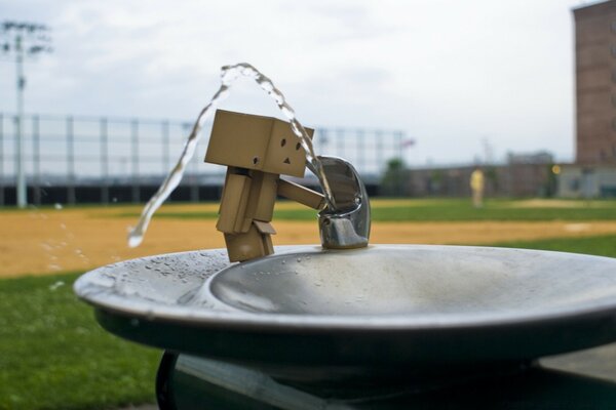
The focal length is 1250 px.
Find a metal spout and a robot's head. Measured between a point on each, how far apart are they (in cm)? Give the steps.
Metal spout: at (346, 208), depth ≈ 113.6 cm
Robot's head: at (256, 144), depth ≈ 105.6 cm
Difference across the image ≈ 9.6 cm
Depth difference = 113.6 − 105.6 = 8.0 cm
Distance = √(difference across the image² + depth difference²) = √(9.6² + 8.0²) = 12.5 cm
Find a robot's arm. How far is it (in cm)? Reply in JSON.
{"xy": [234, 203], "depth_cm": 107.8}
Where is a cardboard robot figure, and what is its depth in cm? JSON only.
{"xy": [256, 178], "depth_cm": 108.8}
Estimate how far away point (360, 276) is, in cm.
107.9
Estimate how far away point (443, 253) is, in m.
1.132
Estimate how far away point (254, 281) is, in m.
1.048
